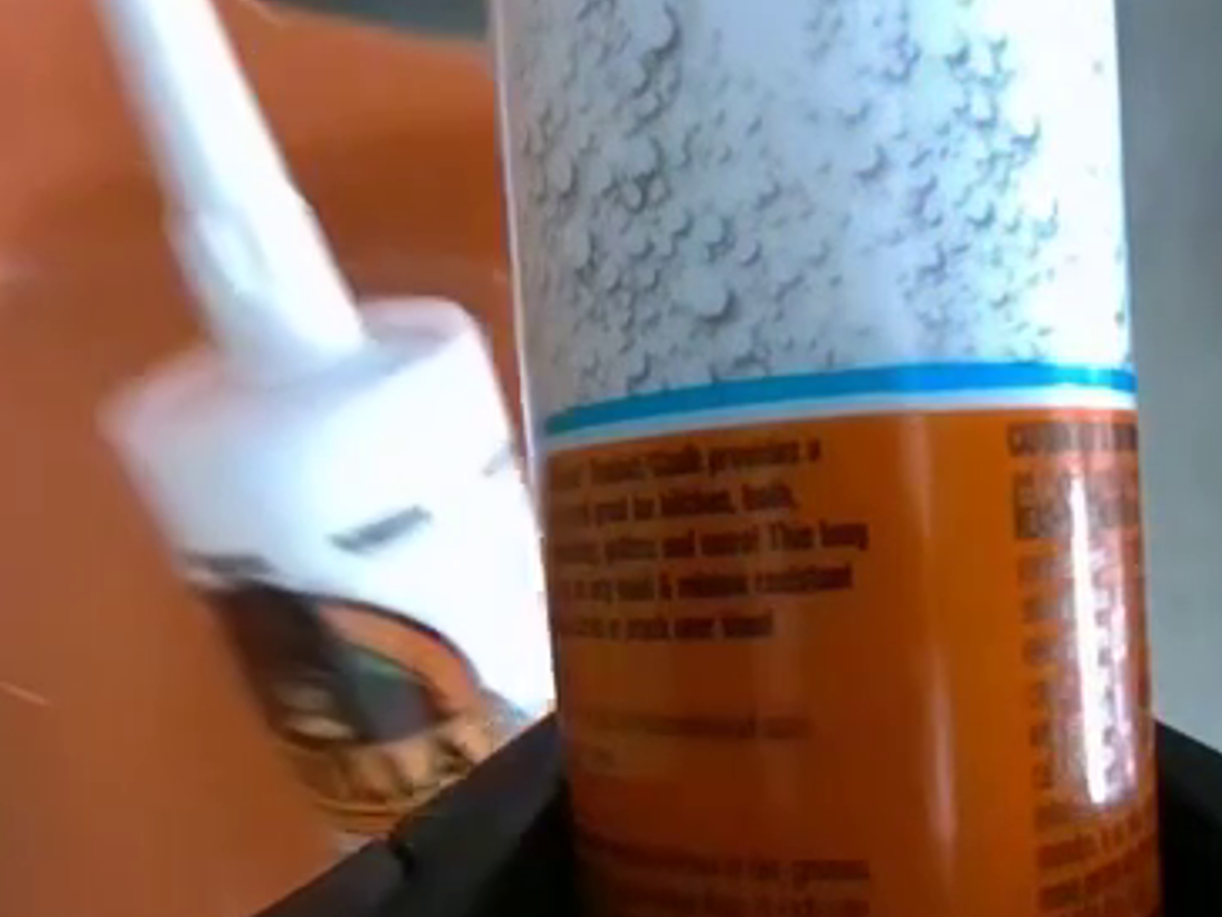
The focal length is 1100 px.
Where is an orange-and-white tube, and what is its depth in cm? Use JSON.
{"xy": [817, 552], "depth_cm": 6.9}
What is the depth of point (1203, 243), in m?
2.08
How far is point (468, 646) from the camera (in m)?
0.16
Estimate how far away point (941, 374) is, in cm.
7.0
